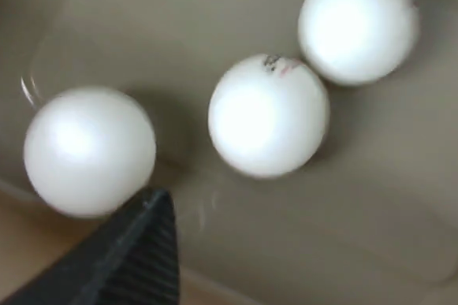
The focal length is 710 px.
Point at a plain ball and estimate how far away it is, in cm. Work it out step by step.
Pixel: (89, 140)
Edges: (37, 191), (141, 107)
Size in the image = √((141 − 37)² + (191 − 107)²) = 134 px
Real size ≈ 4.0 cm
Distance from the camera = focal length × real size ÷ size in the image = 710 × 4.0 ÷ 134 = 21.2 cm
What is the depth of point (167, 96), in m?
0.250
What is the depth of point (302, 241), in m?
0.251
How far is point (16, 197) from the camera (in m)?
0.240
